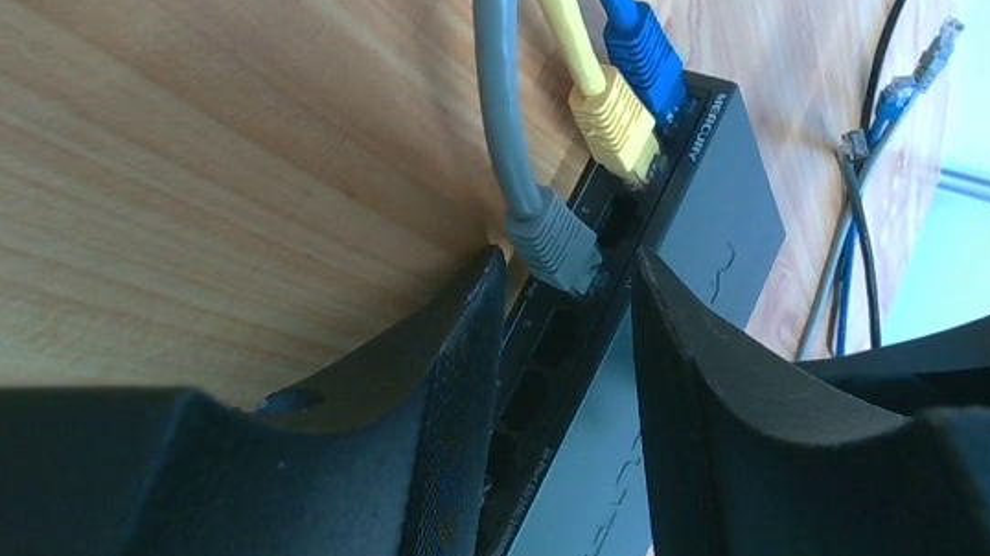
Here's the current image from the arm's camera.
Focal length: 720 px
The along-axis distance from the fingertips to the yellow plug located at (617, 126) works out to 19 mm.
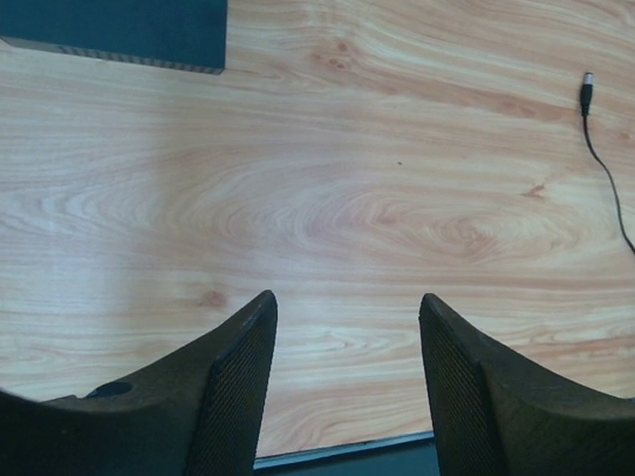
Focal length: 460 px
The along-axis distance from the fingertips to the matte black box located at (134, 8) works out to 143 mm.
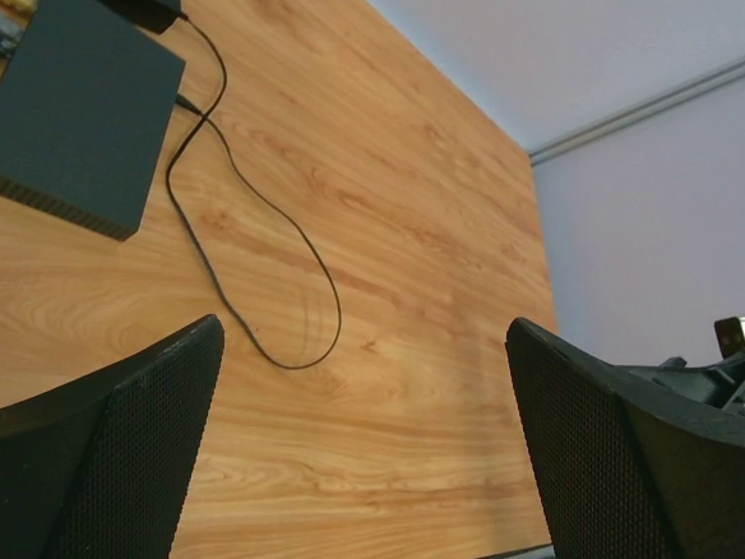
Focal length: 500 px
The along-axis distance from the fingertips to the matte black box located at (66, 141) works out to 171 mm.
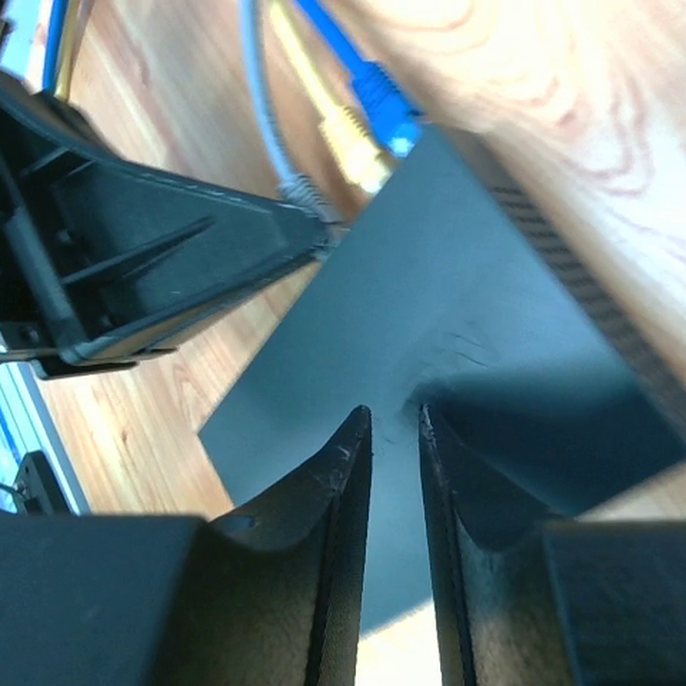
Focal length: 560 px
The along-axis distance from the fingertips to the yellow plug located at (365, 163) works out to 59 mm.
